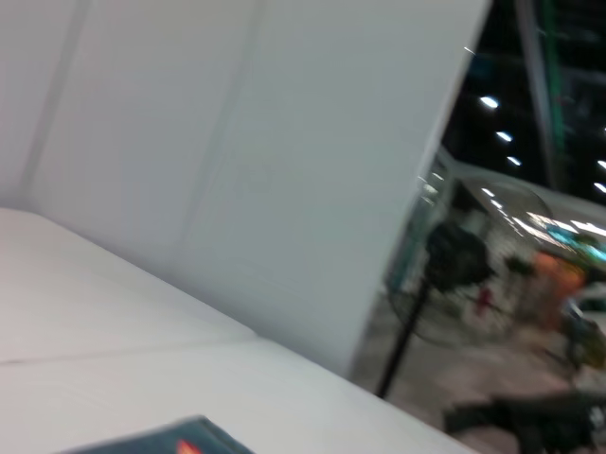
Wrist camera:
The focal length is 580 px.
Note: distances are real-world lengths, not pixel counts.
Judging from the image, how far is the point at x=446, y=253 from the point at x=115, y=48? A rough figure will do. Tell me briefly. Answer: Roughly 99cm in a straight line.
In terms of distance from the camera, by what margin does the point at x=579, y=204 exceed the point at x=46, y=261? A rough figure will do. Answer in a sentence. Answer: It's 471cm farther away.
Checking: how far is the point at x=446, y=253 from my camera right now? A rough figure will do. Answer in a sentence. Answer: It's roughly 161cm from the lens.
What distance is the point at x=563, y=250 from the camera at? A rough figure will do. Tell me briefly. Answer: Looks like 561cm.
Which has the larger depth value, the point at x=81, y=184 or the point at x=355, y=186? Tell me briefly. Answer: Farther: the point at x=81, y=184
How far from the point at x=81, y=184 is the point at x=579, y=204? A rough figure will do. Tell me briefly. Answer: About 545cm, straight-line.
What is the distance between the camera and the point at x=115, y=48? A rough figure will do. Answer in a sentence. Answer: It's 117cm away.
